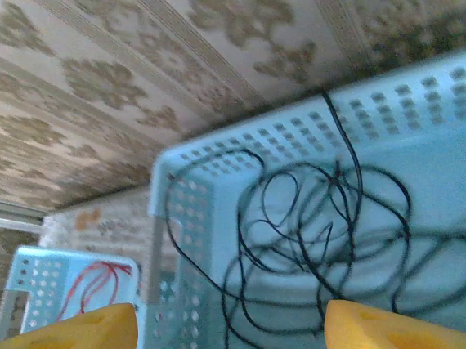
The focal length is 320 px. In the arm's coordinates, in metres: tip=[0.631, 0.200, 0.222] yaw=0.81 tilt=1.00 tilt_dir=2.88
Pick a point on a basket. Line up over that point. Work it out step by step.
Basket: at (414, 118)
Where the gripper would land: (384, 321)
Offset right in the picture ≈ 0.055 m
Offset up in the picture ≈ 0.135 m
Picture right, in the arm's axes = (cos(yaw), sin(yaw)) = (cos(0.81), sin(0.81)) = (0.689, 0.724)
Picture up, in the arm's axes = (-sin(yaw), cos(yaw)) = (-0.724, 0.689)
Move = offset right × picture right + offset up × picture up = 0.055 × (0.689, 0.724) + 0.135 × (-0.724, 0.689) = (-0.060, 0.133) m
Target = tip + move = (0.631, 0.200) + (-0.060, 0.133) = (0.571, 0.333) m
Distance to move = √((-0.060)² + 0.133²) = 0.146 m
Lined up before moving (within 0.02 m)? 0.146 ≥ 0.02, so no
